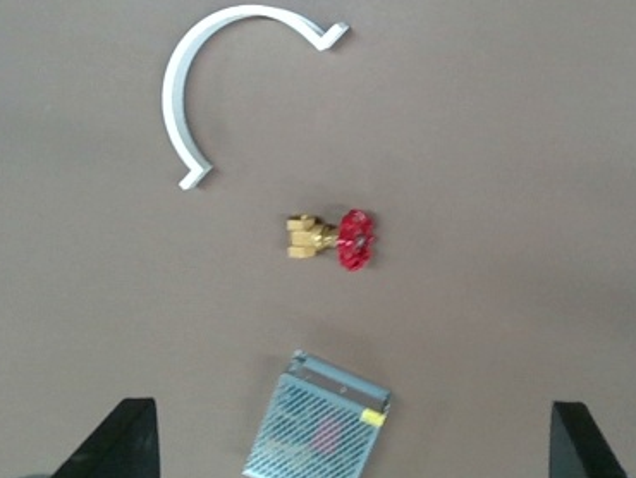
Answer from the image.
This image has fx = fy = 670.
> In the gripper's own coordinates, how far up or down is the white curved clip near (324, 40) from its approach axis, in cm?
Shift 14.8 centimeters up.
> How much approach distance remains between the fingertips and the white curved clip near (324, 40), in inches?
Around 15.6 inches forward.
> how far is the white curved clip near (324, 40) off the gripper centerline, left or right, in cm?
Probably 4.9 centimeters left.
